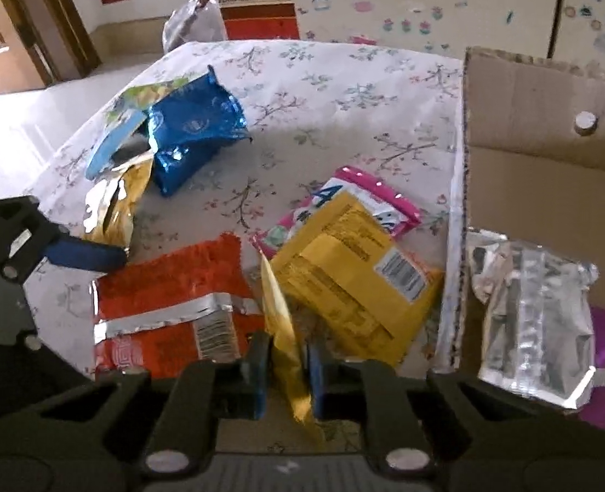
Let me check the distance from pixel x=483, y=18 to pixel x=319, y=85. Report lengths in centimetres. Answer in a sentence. distance from pixel x=483, y=18 to pixel x=319, y=85 is roughly 16.8cm
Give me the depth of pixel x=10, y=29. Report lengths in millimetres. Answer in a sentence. Pixel x=10, y=29 lies at roughly 940mm from the camera.
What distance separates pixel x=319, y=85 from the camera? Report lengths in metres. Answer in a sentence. The camera is separated from pixel x=319, y=85 by 0.347m.
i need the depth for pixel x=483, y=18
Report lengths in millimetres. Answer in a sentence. Along the camera's viewing axis, pixel x=483, y=18 is 302mm out.
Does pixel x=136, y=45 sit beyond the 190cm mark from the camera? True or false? False
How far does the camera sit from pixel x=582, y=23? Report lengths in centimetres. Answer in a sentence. From where the picture was taken, pixel x=582, y=23 is about 25.6cm away.
